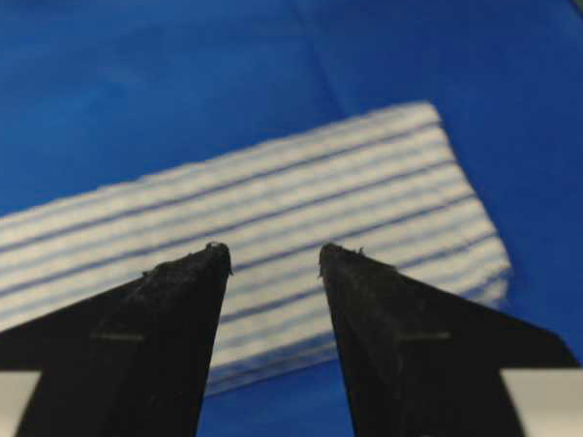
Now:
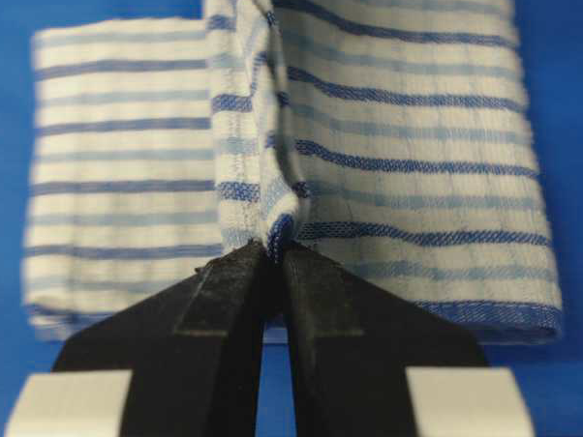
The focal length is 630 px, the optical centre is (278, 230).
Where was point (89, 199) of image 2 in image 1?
out of view
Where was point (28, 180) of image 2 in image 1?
out of view
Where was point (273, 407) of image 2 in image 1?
out of view
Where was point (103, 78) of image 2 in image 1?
out of view
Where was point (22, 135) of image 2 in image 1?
out of view
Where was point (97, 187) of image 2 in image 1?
out of view
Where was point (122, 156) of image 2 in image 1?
out of view
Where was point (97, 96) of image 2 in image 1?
out of view
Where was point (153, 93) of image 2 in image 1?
out of view
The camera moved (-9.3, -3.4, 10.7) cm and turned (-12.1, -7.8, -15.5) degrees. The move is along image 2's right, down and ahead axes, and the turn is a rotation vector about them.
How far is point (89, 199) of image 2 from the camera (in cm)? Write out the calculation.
In image 1: out of view, so can't triangulate
Estimated depth: about 24.5 cm
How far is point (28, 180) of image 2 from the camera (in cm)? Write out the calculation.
In image 1: out of view, so can't triangulate
Estimated depth: about 25.2 cm
